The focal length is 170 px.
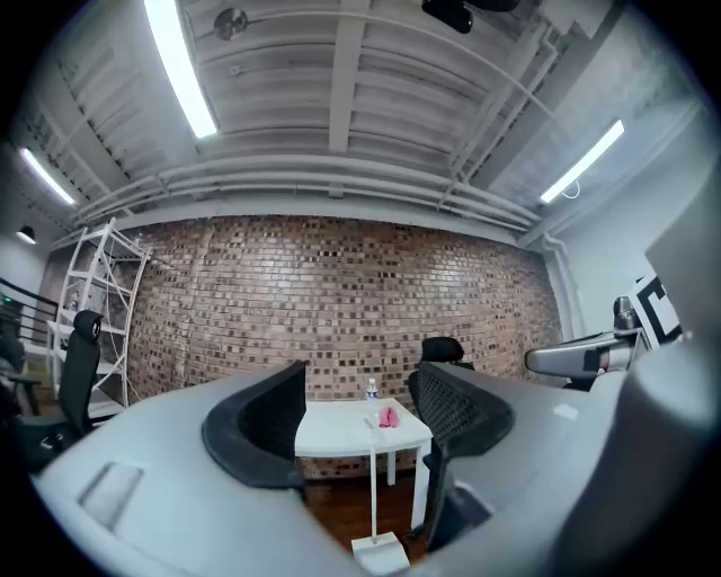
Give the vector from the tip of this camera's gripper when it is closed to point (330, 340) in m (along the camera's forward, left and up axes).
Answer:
(1.101, 0.242, -0.366)

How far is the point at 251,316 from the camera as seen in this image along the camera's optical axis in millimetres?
1160

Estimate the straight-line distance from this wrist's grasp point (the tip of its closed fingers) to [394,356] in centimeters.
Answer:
126.8

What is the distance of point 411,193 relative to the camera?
1504 millimetres

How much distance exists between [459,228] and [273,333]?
2.207 metres

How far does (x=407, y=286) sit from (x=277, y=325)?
3.627 ft

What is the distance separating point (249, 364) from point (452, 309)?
1751mm

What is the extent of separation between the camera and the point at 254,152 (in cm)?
127.7

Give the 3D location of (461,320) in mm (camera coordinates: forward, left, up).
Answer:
(1438, -927, -339)

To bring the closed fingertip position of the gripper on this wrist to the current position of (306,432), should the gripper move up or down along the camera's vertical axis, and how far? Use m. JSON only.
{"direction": "down", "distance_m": 0.632}

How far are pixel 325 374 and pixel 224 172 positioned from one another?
2031mm

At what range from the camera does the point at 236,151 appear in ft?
3.980

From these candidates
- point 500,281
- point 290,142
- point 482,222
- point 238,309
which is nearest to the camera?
point 238,309

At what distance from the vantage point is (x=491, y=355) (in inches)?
53.74

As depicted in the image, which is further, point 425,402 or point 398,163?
point 398,163

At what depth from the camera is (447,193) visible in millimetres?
1420

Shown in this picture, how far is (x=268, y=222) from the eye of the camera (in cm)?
144.1

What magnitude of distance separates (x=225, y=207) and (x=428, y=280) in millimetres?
2192

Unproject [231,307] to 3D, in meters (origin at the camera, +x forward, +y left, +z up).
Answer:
(1.147, 1.037, -0.180)

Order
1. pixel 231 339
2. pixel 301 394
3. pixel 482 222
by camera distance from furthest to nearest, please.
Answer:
pixel 482 222, pixel 231 339, pixel 301 394

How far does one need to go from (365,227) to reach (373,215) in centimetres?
17.2

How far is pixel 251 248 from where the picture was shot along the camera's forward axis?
1331 millimetres

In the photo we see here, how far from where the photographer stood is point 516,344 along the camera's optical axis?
1452 millimetres

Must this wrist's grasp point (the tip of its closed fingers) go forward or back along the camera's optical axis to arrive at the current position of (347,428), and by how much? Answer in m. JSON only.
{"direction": "forward", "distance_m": 0.567}

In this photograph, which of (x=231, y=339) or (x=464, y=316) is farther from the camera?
(x=464, y=316)

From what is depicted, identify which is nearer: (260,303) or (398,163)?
(260,303)

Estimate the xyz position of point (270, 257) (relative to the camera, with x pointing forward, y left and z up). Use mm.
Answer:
(1338, 779, 231)
